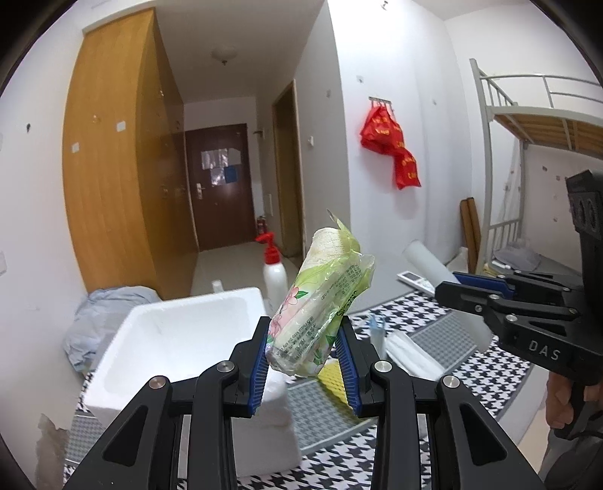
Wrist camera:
Operator: Grasp planning: width of the green-and-white tissue pack? I need it in centimeters. Format: JSON
Robot: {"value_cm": 2.9}
Operator: How far does the camera sit from the paper towel roll at column 430, row 267? I need it in centimeters. Format: JSON
Robot: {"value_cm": 16.4}
